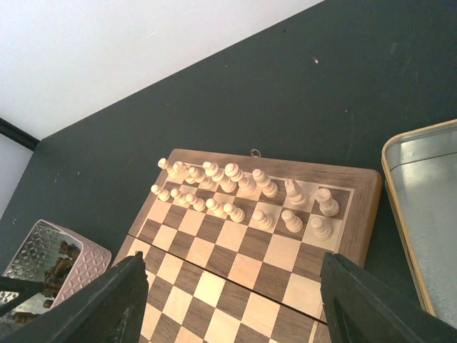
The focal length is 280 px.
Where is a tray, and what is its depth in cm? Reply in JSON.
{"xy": [419, 157], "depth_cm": 25.8}
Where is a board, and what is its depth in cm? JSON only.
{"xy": [276, 264], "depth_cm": 26.4}
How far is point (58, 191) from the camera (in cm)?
61.0
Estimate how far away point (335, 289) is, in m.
0.082
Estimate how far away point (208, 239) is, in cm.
31.7
